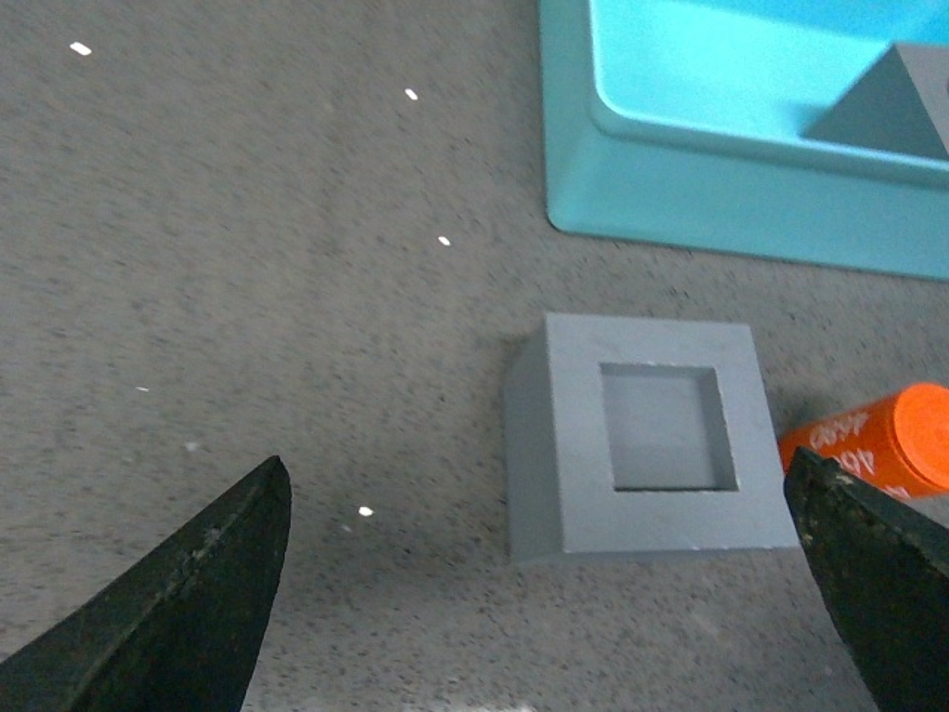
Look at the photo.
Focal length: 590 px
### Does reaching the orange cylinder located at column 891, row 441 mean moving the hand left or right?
right

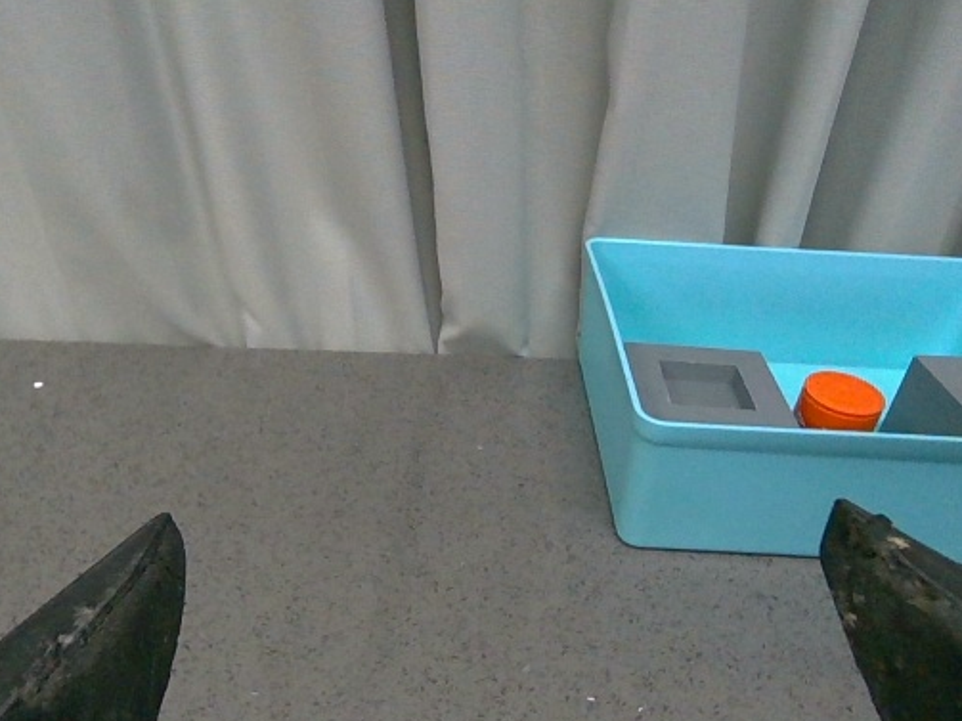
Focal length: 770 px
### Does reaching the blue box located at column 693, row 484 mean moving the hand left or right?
right

